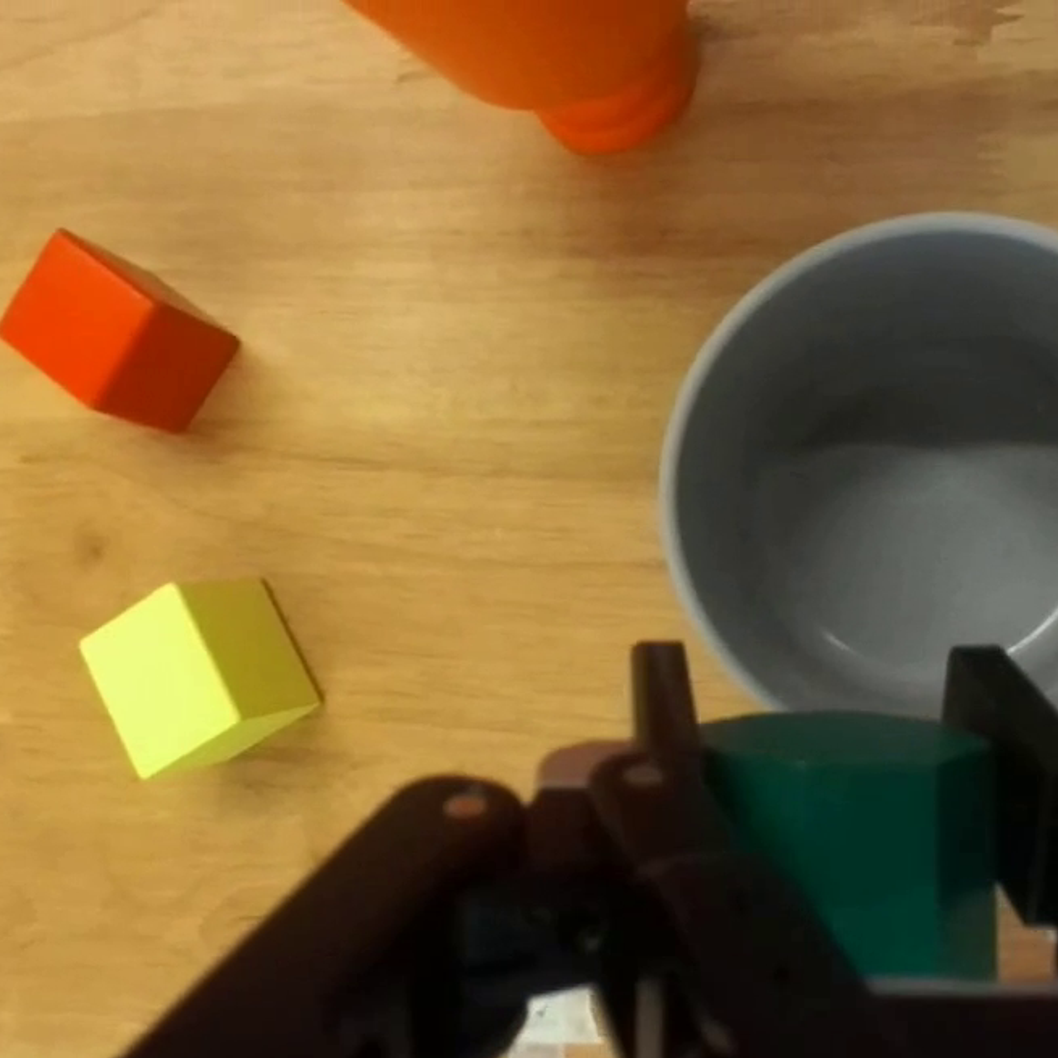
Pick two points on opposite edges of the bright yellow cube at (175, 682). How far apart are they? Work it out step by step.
True size: about 4.2 cm
Opposite edges: (109, 715), (286, 627)
Size in pixels = sqrt((286 - 109)^2 + (715 - 627)^2) = 198 px
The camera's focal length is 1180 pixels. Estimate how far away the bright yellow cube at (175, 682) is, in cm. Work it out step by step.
Depth = focal length * true size / size in pixels = 1180 * 4.2 / 198 = 25.0 cm
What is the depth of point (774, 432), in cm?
23.4
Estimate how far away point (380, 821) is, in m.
0.117
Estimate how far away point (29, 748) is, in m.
0.292
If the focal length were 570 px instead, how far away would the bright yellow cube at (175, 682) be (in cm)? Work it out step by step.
Depth = focal length * true size / size in pixels = 570 * 4.2 / 198 = 12.1 cm
